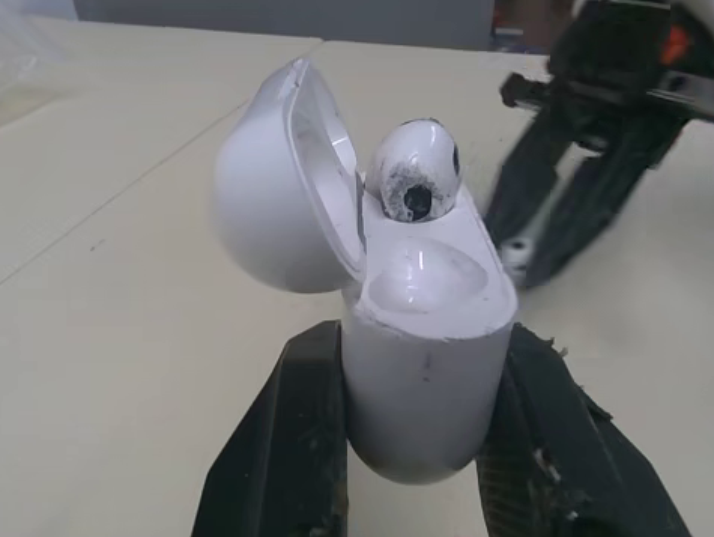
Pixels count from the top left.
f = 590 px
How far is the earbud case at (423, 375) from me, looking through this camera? 66 millimeters
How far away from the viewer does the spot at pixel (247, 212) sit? 67 millimeters
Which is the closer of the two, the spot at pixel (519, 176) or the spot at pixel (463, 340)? the spot at pixel (463, 340)
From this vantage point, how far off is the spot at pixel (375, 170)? 82 millimeters
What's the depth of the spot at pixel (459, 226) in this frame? 78 millimeters
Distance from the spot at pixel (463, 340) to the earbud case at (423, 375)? 6 millimeters
